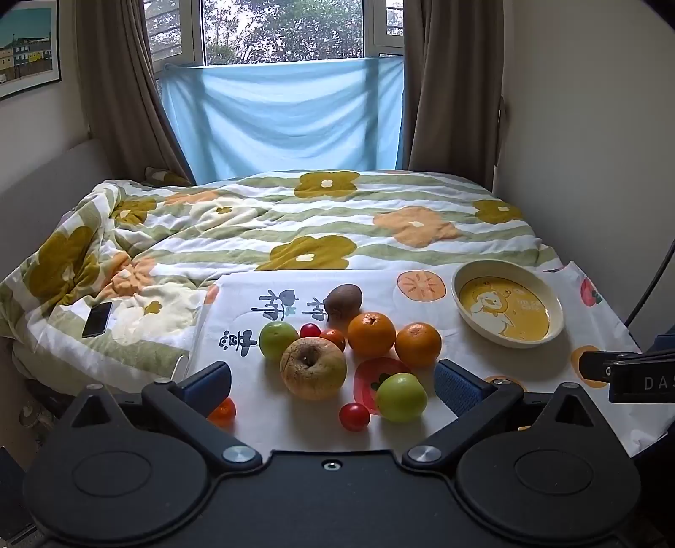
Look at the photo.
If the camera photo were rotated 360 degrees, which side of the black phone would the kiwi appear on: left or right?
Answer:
right
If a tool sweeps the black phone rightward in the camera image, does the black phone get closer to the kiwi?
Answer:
yes
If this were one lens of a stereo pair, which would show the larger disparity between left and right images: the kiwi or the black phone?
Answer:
the kiwi
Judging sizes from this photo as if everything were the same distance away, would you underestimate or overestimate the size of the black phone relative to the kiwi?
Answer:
underestimate
